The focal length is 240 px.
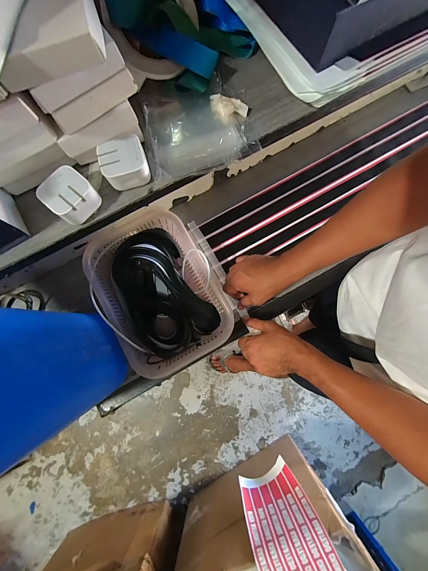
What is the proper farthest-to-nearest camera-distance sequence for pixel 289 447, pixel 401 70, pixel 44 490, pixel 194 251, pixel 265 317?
pixel 44 490
pixel 289 447
pixel 265 317
pixel 194 251
pixel 401 70

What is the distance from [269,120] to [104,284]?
0.41m

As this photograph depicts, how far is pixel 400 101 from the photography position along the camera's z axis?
581 mm

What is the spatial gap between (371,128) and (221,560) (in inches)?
48.24

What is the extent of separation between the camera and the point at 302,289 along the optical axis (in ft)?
1.75

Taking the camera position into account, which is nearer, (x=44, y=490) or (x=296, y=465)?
(x=296, y=465)

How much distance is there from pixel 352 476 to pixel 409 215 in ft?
4.66

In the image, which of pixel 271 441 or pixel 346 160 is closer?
pixel 346 160

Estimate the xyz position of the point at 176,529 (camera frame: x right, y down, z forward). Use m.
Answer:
(-0.163, 1.057, 1.039)

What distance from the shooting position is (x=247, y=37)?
0.964ft

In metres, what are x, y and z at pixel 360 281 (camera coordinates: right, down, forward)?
(0.286, -0.008, 0.468)

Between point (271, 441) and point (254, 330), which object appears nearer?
point (254, 330)

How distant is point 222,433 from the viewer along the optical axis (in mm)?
1205

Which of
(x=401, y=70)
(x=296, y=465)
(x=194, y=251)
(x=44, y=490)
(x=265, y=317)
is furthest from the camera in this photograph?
(x=44, y=490)

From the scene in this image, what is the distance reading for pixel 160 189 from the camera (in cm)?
26.7

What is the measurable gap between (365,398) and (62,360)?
0.41m

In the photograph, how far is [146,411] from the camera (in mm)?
1259

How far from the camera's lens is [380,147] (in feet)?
1.88

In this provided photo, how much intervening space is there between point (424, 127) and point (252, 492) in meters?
1.21

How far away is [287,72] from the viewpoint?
0.911 feet

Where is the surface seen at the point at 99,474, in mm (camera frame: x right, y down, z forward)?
(-562, 923, 1172)

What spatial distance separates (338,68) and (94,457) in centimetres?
159.9

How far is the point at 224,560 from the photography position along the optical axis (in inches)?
26.82
